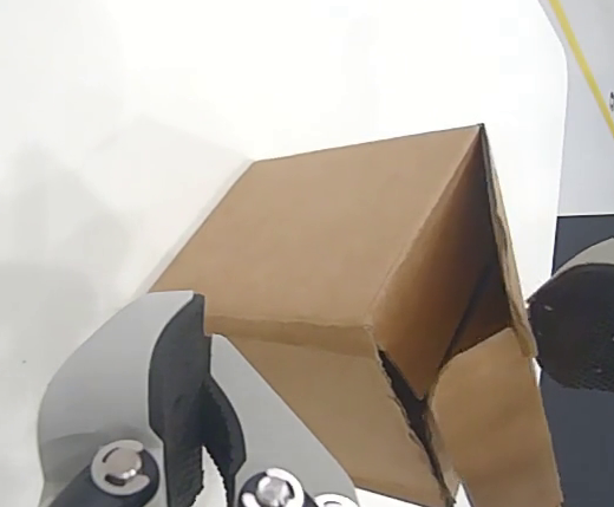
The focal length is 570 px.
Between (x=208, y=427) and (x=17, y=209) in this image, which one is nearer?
(x=208, y=427)

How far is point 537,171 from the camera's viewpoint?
1.728 feet

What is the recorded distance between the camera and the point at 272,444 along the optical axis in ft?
0.306

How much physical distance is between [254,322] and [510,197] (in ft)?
1.199

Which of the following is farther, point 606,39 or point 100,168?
point 606,39

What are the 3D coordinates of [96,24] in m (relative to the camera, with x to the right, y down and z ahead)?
(-0.058, -0.064, 0.160)

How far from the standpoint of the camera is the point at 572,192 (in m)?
3.816

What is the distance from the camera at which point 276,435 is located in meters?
0.096

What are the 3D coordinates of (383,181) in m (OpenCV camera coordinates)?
(0.021, -0.020, 0.174)

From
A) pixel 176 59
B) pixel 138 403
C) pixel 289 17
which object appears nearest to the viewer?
pixel 138 403

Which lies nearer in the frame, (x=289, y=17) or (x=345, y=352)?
(x=345, y=352)

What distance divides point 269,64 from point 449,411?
5.65 inches

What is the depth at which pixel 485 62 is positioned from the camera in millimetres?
419

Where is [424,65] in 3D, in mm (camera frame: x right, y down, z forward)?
(62, -100, 339)

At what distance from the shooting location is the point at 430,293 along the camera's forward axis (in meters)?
0.153

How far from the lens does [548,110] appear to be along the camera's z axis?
54.7 centimetres

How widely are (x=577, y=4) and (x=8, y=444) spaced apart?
4142 mm

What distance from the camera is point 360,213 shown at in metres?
0.166

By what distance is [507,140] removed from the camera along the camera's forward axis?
1.498ft

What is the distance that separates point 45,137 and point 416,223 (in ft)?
0.322

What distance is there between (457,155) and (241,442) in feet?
0.352

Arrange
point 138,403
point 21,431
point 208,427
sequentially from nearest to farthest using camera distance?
point 138,403 → point 208,427 → point 21,431

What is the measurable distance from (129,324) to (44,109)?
0.085m
